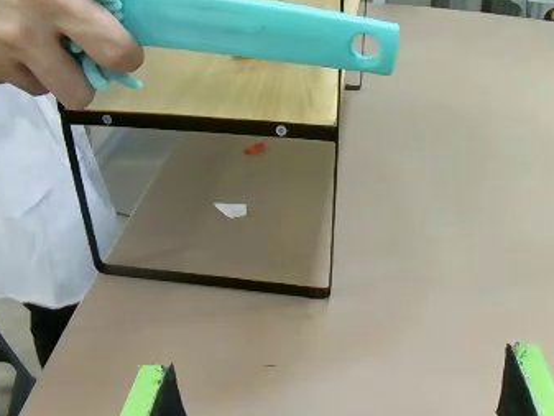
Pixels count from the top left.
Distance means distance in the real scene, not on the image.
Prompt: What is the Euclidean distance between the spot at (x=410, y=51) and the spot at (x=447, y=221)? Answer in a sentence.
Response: I get 437 millimetres.

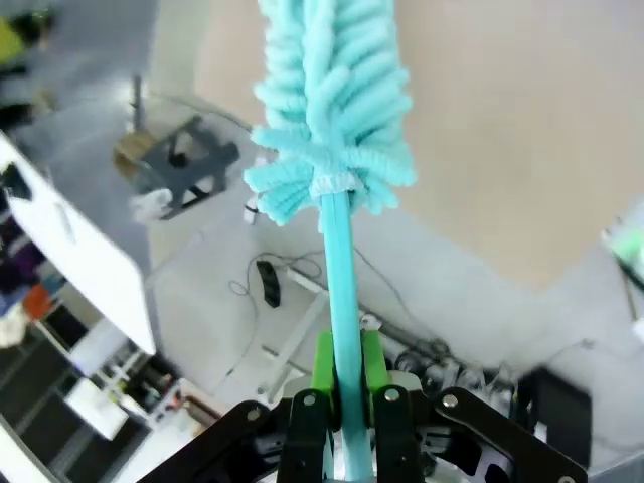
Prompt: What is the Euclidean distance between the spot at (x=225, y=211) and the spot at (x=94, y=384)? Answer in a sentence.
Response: I get 3767 millimetres.

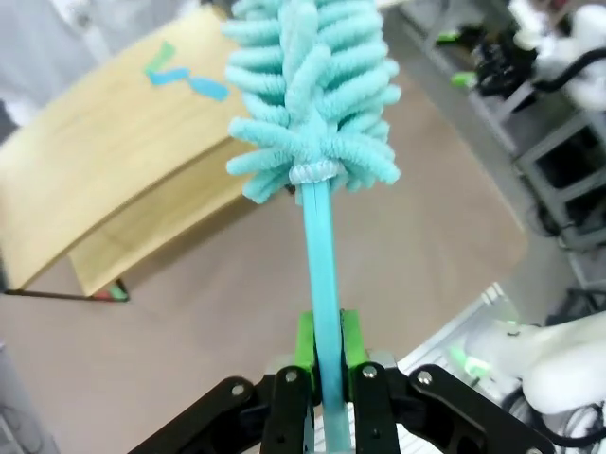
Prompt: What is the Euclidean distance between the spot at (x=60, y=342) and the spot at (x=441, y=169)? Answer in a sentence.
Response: I get 931 millimetres.

